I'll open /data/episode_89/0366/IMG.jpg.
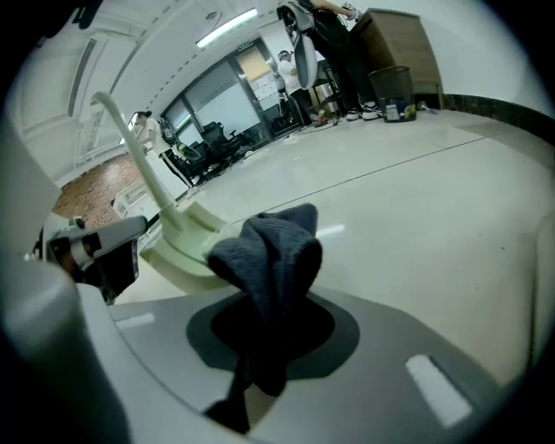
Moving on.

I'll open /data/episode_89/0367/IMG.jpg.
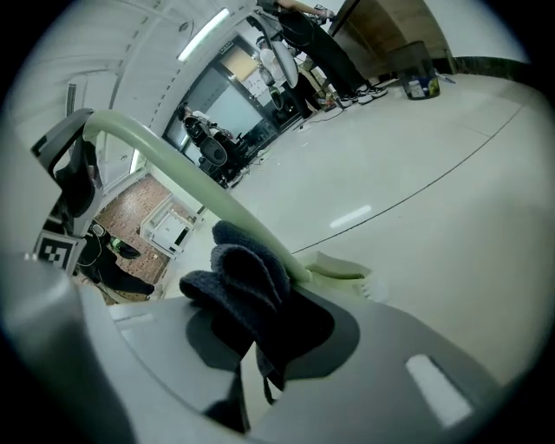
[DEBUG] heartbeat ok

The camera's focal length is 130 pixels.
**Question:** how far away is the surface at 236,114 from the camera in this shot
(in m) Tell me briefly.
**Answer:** Roughly 2.64 m from the viewpoint.

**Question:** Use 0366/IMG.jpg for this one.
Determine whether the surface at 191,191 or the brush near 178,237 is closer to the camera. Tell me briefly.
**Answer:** The brush near 178,237 is nearer.

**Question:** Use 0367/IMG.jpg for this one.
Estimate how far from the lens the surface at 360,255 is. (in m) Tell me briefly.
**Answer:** It's 0.19 m away.

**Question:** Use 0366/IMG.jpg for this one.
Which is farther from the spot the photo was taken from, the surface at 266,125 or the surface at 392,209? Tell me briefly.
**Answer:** The surface at 266,125 is farther.

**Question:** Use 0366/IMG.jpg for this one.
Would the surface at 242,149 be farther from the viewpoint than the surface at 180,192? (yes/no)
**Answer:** No

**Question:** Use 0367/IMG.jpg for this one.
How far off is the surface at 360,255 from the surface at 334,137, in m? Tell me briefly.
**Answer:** It's about 0.64 m.

